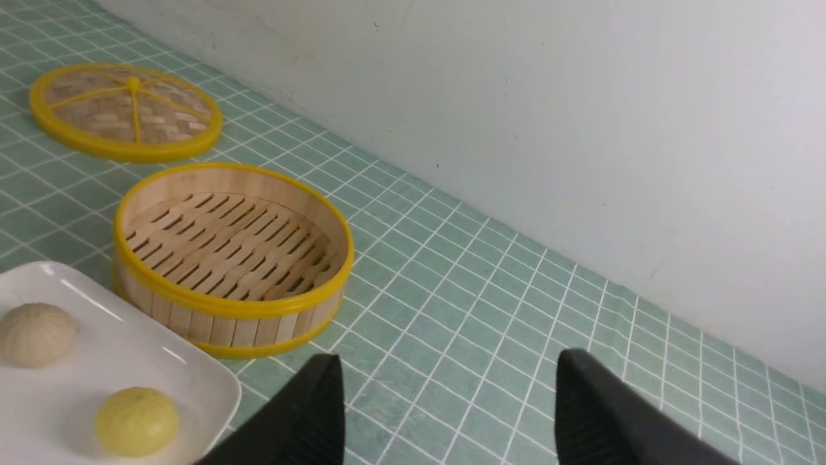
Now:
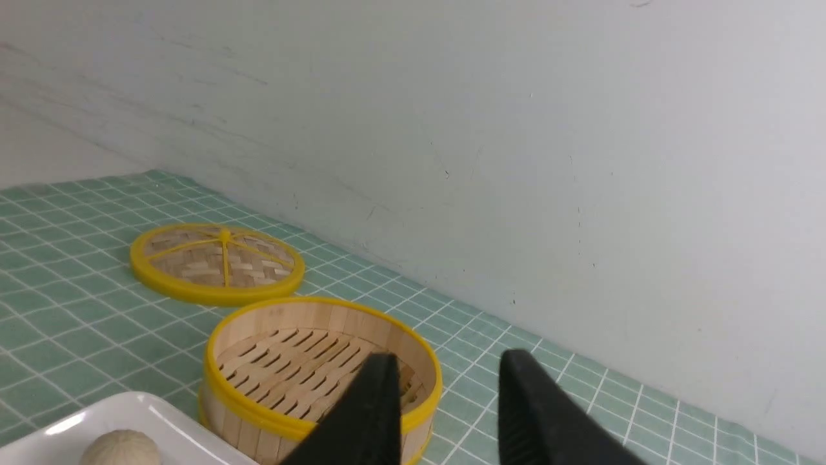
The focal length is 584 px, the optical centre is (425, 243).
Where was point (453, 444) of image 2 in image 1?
[362, 308]
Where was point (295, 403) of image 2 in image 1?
[210, 271]
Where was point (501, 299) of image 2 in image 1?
[425, 162]
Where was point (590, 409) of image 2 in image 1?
[495, 272]
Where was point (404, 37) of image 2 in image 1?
out of view
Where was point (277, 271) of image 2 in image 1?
[192, 125]
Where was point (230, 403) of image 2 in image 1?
[140, 277]
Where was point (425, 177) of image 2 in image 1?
[353, 27]
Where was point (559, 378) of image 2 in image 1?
[472, 244]
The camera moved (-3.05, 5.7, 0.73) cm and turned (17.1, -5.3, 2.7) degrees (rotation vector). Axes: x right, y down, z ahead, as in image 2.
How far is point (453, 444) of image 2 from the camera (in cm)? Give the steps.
Same point in image 1: (362, 308)
Lens distortion: small
Without the rotation = (362, 308) rotated by (-17.1, 5.3, -2.7) degrees = (421, 497)
Shift in y = 497 − 444 = 53 px
Pixels from centre = 497 − 243 = 254 px
Depth = (focal length × move down − pixels from centre × move ahead) ÷ shift = (584 × 5.7 − 254 × 0.73) ÷ 53 = (3328.8 − 185.42) ÷ 53 = 3143.38 ÷ 53 = 59.3 cm
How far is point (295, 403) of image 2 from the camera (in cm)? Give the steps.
Same point in image 1: (210, 271)
Lens distortion: small
Without the rotation = (210, 271) rotated by (-17.1, 5.3, -2.7) degrees = (264, 460)
Shift in y = 460 − 403 = 57 px
Pixels from centre = 460 − 243 = 217 px
Depth = (focal length × move down − pixels from centre × move ahead) ÷ shift = (584 × 5.7 − 217 × 0.73) ÷ 57 = (3328.8 − 158.41) ÷ 57 = 3170.39 ÷ 57 = 55.6 cm
